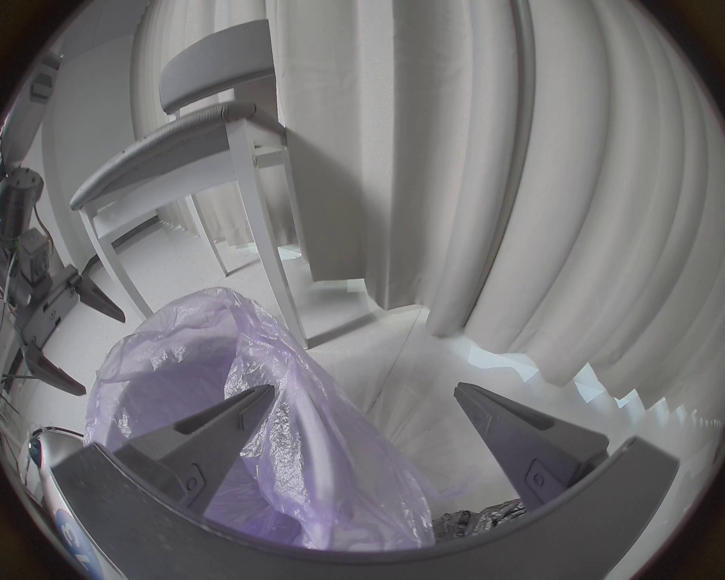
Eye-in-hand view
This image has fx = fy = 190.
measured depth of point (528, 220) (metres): 0.205
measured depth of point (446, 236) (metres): 0.316
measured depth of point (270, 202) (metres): 0.626
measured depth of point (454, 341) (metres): 0.417
